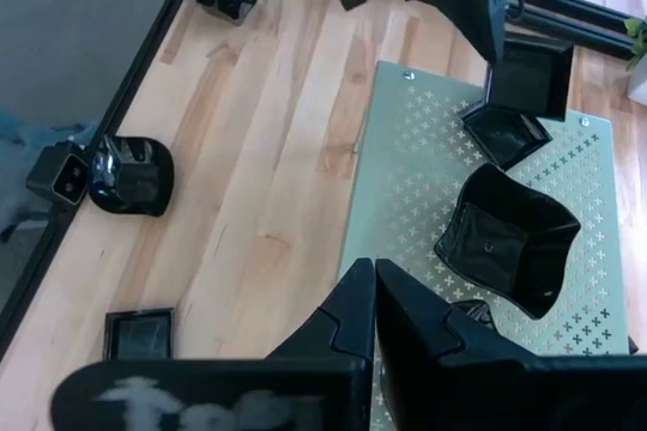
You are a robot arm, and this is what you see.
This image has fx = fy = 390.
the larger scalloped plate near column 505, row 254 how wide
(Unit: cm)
approximately 8.4 centimeters
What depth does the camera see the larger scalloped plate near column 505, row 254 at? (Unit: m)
approximately 0.300 meters
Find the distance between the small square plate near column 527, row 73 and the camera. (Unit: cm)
approximately 29.3 centimeters
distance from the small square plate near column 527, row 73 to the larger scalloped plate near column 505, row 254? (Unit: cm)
approximately 13.8 centimeters
